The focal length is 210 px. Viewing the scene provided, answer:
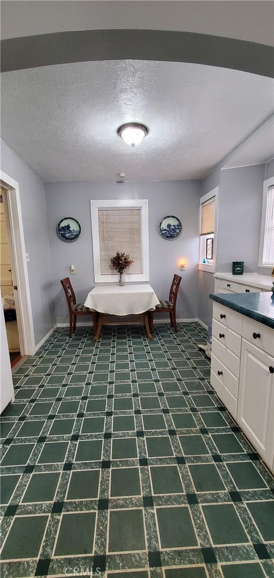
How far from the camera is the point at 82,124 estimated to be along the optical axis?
2.06 metres

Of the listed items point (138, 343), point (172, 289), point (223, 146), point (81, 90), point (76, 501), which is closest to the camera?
point (76, 501)

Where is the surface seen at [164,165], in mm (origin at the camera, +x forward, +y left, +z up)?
(3113, -395, 1804)

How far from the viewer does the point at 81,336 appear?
11.8 feet

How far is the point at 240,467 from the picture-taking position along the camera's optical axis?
52.1 inches

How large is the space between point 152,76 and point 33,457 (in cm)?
272

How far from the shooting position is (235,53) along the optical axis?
98cm

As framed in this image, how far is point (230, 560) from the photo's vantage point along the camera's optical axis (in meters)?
0.93

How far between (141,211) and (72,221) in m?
1.24

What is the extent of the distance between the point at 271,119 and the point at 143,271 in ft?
8.56

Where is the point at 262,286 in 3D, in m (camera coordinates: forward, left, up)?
(2.11, -1.24, 0.02)

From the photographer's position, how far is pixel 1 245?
3652 mm

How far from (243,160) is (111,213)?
213cm

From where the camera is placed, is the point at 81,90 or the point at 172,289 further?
the point at 172,289

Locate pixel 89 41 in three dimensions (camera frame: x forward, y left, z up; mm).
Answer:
(920, 206, 1066)

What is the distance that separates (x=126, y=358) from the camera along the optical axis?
278 cm

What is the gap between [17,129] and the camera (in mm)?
2115

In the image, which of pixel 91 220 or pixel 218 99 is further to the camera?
pixel 91 220

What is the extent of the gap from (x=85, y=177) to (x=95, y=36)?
9.20ft

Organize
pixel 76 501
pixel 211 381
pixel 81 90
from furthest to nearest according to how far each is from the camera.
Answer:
1. pixel 211 381
2. pixel 81 90
3. pixel 76 501

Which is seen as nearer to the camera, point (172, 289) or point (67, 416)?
point (67, 416)

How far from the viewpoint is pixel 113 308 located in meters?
3.24

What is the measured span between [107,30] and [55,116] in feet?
4.25
